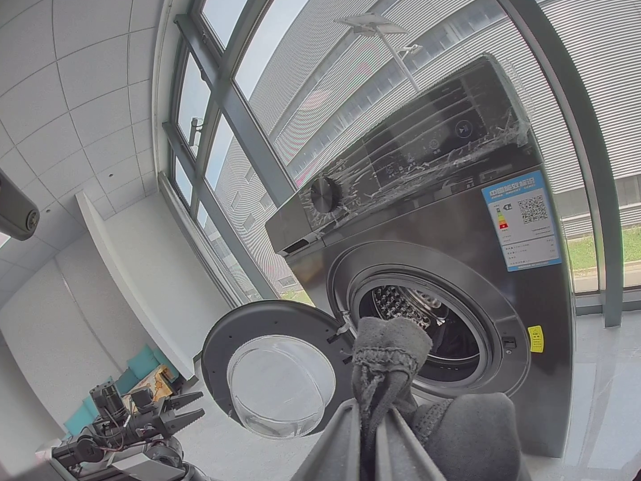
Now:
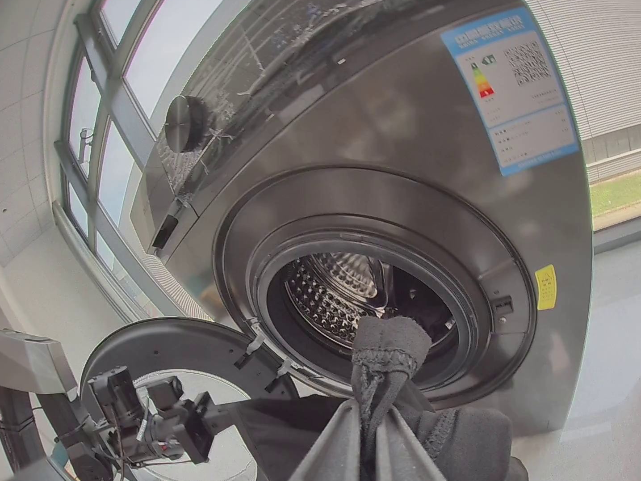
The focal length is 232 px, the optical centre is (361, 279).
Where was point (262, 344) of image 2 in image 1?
[348, 330]
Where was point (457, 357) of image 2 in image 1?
[479, 370]
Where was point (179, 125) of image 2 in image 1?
[322, 197]
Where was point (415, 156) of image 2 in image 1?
[459, 251]
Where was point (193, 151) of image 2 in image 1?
[330, 213]
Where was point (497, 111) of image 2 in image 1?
[508, 236]
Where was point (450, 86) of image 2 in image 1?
[482, 219]
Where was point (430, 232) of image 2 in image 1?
[465, 290]
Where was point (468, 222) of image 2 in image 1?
[487, 290]
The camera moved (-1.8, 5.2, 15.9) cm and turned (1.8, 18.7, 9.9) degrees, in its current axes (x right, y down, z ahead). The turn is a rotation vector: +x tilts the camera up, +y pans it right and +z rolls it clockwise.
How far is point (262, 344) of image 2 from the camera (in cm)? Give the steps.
Same point in image 1: (348, 330)
Lens distortion: too large to triangulate
Estimated depth: about 40.7 cm
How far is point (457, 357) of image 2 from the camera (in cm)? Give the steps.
Same point in image 1: (479, 370)
Lens distortion: too large to triangulate
Estimated depth: about 29.4 cm
